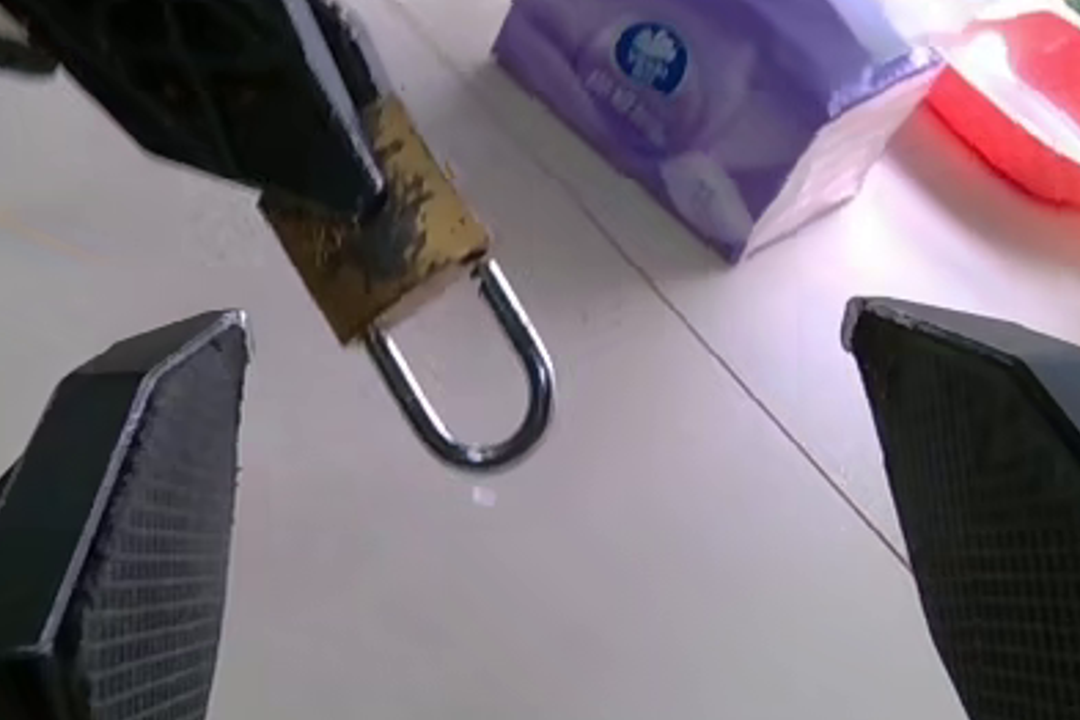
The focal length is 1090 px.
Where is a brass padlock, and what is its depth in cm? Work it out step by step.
Pixel: (369, 270)
Edge pixels: (355, 343), (487, 255)
Size in pixels = √((487 − 355)² + (343 − 255)²) = 159 px
Physical size ≈ 2.3 cm
Distance from the camera = focal length × physical size / size in pixels = 1090 × 2.3 / 159 = 15.8 cm
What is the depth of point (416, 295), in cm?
14.9
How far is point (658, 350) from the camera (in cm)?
31.6
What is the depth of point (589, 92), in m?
0.36
